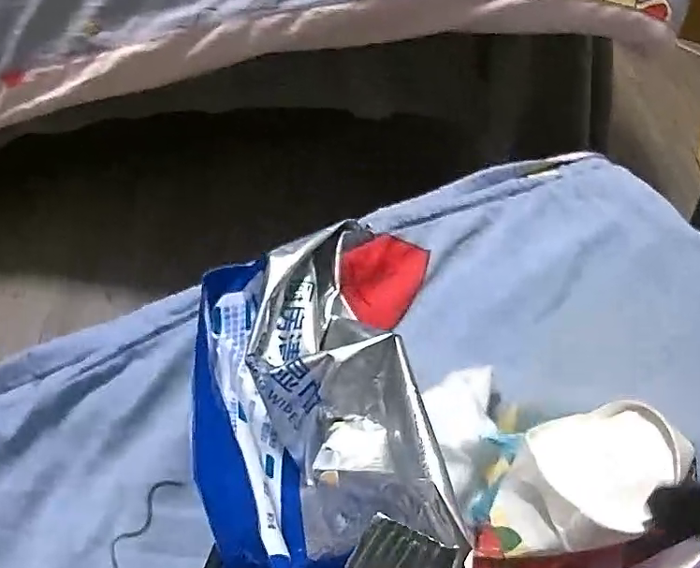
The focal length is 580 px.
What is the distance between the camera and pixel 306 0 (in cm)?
40.1

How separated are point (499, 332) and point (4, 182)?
0.78 metres

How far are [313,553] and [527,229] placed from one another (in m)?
0.24

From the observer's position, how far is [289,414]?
127mm

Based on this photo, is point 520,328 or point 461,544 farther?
point 520,328

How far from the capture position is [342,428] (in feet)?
0.41

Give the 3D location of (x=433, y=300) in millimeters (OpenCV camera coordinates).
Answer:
(39, 7, 270)

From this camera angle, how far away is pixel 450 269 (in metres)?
0.28

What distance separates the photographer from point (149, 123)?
80.3 cm

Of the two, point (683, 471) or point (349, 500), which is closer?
point (349, 500)

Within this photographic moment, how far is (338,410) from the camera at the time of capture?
5.07 inches

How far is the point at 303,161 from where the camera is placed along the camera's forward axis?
2.405 feet

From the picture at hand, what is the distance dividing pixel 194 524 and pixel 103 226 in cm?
55.3

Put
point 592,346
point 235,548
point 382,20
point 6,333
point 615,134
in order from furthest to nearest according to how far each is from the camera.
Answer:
point 615,134 > point 6,333 > point 382,20 > point 592,346 > point 235,548

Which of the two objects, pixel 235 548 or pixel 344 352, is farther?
pixel 344 352

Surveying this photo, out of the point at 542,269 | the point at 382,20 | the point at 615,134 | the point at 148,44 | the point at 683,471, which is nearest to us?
the point at 683,471

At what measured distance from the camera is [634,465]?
0.487 ft

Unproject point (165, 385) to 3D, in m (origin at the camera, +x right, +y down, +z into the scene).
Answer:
(-0.077, 0.040, 0.230)

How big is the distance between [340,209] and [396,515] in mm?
587

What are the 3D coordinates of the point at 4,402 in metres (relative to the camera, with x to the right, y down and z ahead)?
(-0.154, 0.046, 0.220)

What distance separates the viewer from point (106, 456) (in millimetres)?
213

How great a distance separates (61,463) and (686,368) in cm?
29.0

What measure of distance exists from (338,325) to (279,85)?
43.1 centimetres
